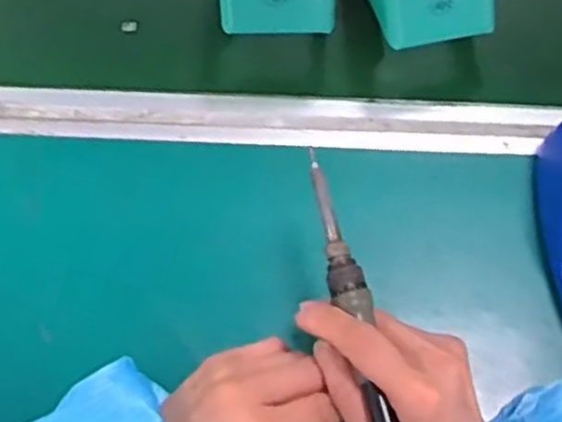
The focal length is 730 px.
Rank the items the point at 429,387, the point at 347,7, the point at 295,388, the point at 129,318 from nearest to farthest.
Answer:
the point at 429,387, the point at 295,388, the point at 129,318, the point at 347,7

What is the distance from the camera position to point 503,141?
50.3cm

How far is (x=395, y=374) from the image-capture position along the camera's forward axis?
1.113 ft

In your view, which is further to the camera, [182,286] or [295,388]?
[182,286]

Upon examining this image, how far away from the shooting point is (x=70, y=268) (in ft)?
1.624

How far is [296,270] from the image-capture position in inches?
18.33

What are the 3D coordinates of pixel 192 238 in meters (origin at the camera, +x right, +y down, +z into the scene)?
(-0.059, 0.018, 0.497)

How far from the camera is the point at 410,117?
0.506 meters

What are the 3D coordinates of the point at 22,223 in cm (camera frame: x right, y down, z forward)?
(-17.0, 0.8, 49.7)

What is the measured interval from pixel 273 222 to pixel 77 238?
0.132 meters

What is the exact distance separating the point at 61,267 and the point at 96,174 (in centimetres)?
6.6

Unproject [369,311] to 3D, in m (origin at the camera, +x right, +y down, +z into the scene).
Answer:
(0.045, 0.051, 0.369)

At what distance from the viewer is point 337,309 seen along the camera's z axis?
1.175 ft

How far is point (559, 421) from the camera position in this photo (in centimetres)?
36.6

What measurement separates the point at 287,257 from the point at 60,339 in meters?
0.155

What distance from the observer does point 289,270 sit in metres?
0.468

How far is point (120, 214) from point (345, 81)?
0.188 metres

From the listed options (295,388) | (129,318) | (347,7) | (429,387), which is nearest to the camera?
(429,387)

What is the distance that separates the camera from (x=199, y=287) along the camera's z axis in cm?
48.4

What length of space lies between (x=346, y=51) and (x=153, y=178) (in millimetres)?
167

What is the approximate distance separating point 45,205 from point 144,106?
0.308ft

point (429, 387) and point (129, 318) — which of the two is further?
point (129, 318)
